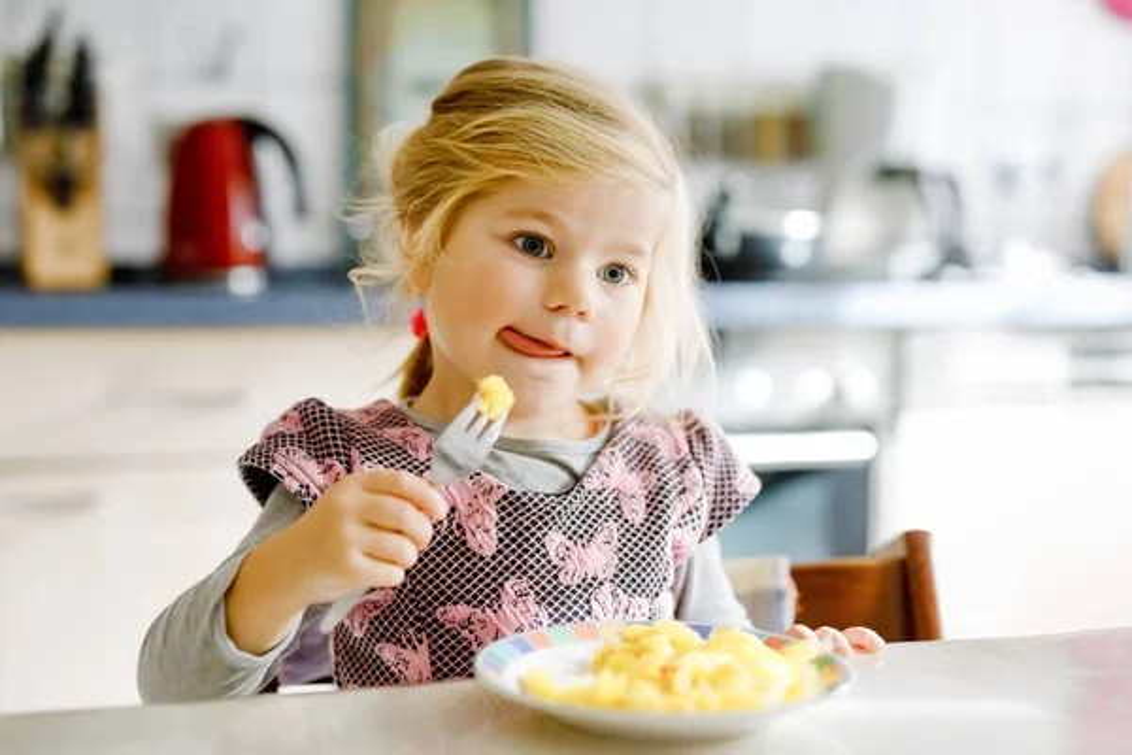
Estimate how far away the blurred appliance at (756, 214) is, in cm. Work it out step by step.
Opposite edges: (692, 185), (822, 185)
True size ≈ 21.9 cm
Size in pixels = 822 − 692 = 130 px
Focal length ≈ 1480 px
Distance from the camera = focal length × true size ÷ size in pixels = 1480 × 21.9 ÷ 130 = 249.3 cm
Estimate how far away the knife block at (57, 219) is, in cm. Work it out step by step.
Opposite edges: (60, 129), (64, 290)
True size ≈ 25.0 cm
Size in pixels = √((64 − 60)² + (290 − 129)²) = 161 px
Distance from the camera = focal length × true size ÷ size in pixels = 1480 × 25.0 ÷ 161 = 229.8 cm
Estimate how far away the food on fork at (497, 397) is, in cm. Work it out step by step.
Opposite edges: (495, 375), (495, 420)
True size ≈ 2.4 cm
Size in pixels = 420 − 375 = 45 px
Distance from the camera = focal length × true size ÷ size in pixels = 1480 × 2.4 ÷ 45 = 78.9 cm
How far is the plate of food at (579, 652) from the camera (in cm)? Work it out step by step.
Opposite edges: (480, 652), (818, 700)
True size ≈ 15.8 cm
Size in pixels = √((818 − 480)² + (700 − 652)²) = 341 px
Distance from the camera = focal length × true size ÷ size in pixels = 1480 × 15.8 ÷ 341 = 68.6 cm
